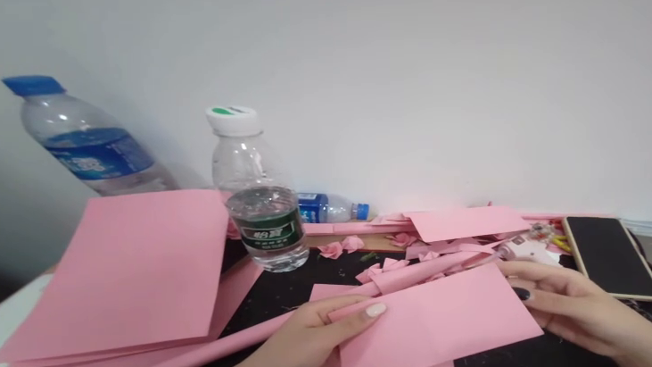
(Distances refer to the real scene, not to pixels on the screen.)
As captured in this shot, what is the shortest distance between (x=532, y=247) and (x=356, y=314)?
251mm

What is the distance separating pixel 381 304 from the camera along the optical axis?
0.208 metres

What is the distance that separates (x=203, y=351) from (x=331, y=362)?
0.108 metres

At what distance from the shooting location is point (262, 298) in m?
0.310

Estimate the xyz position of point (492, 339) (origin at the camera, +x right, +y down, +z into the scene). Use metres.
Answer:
(0.112, 0.142, 0.150)

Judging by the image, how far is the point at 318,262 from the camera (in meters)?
0.351

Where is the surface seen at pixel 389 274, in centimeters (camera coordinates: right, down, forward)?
(6.6, 13.0, 28.1)

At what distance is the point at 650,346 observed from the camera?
121 mm

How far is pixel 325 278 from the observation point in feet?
1.058

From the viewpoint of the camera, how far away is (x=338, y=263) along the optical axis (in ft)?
1.128

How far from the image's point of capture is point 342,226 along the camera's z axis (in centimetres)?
38.4

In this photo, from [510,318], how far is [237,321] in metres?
0.262

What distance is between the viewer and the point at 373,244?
1.242 feet

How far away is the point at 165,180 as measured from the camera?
1.372 feet

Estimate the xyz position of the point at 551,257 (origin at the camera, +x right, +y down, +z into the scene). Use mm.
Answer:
(275, 116, 276)
